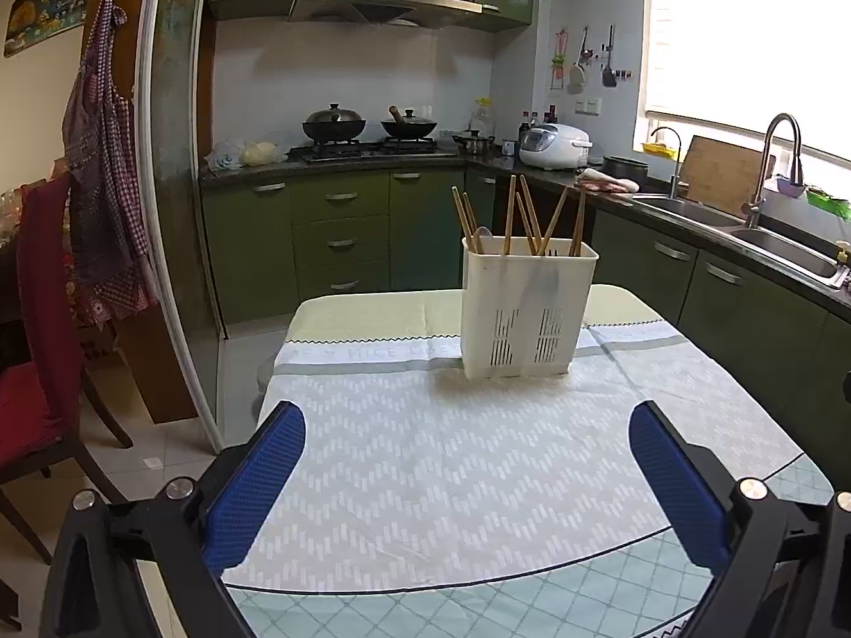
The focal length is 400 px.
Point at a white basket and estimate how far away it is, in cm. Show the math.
Position in the image: (524, 302)
Endpoints: (462, 306), (584, 309)
Size in the image = √((584 - 462)² + (309 - 306)²) = 122 px
Real size ≈ 14.0 cm
Depth = focal length × real size / size in the image = 400 × 14.0 / 122 = 45.9 cm
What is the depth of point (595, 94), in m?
1.76
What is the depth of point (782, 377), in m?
0.72
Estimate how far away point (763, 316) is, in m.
0.77
